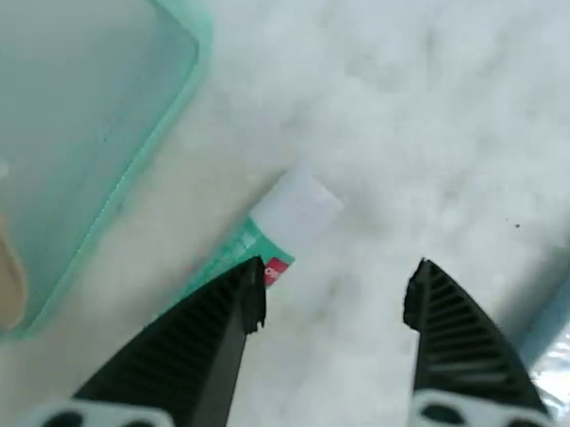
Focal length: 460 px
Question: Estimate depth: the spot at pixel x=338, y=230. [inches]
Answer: 5.9

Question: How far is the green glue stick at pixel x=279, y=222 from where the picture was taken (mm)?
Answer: 148

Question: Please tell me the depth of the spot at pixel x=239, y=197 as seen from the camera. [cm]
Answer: 15.3

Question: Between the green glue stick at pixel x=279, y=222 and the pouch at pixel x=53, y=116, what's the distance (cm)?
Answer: 8.5

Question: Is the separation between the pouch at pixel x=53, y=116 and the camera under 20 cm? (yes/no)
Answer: yes

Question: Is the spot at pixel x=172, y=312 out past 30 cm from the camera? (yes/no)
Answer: no

